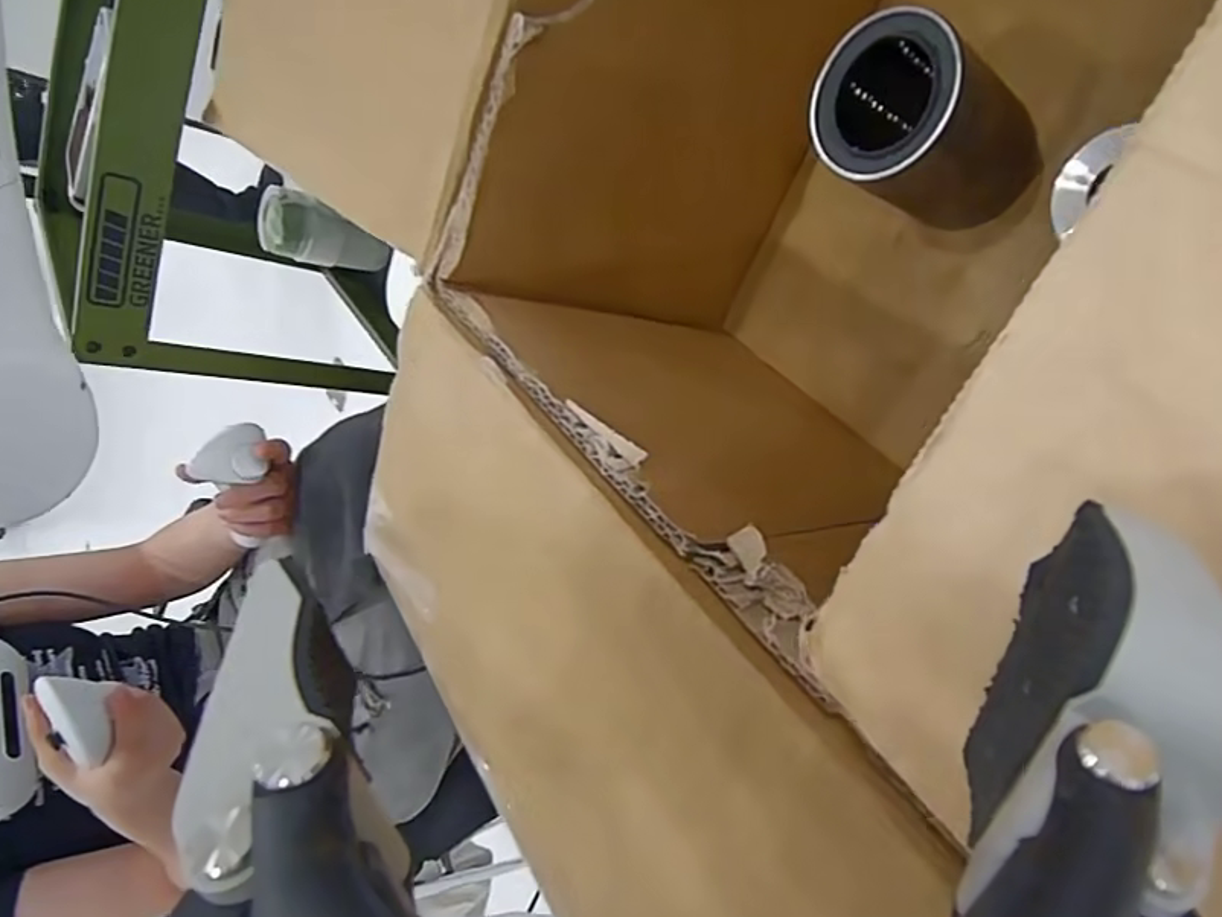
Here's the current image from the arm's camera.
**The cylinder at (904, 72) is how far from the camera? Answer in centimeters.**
22.4 cm

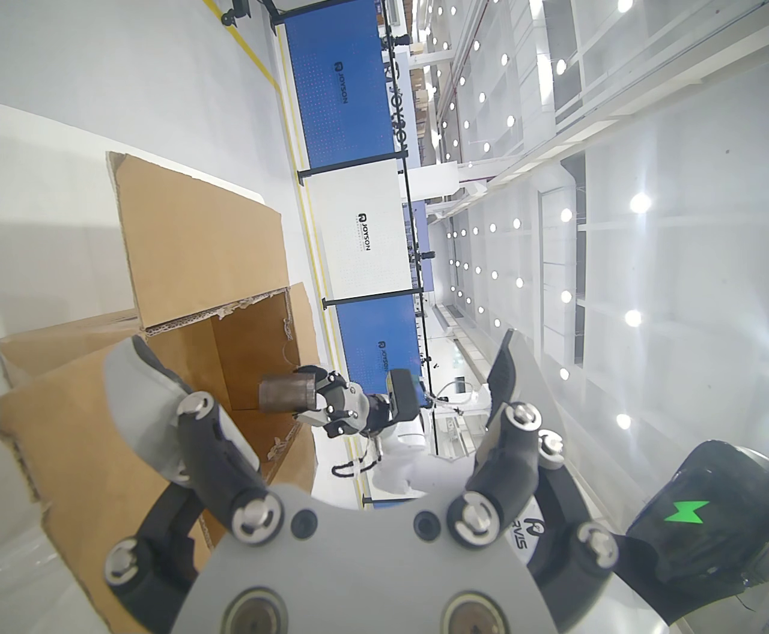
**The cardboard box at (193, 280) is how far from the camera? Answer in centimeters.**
24.0 cm

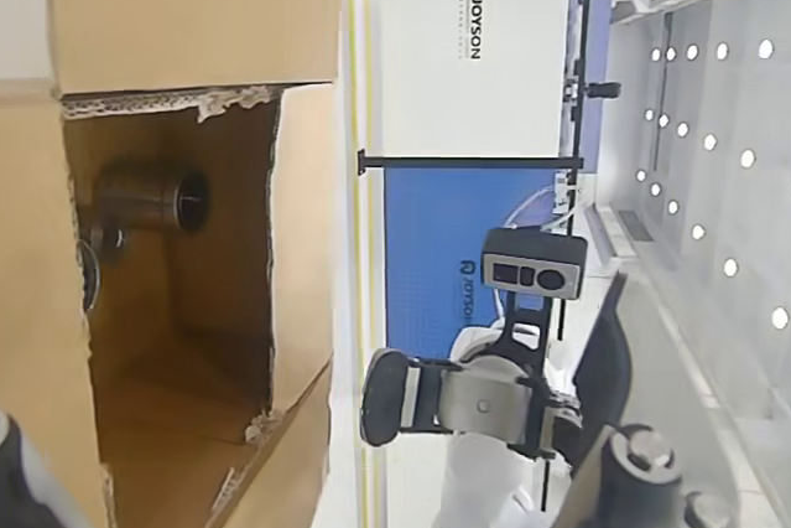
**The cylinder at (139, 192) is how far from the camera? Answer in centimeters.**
41.6 cm

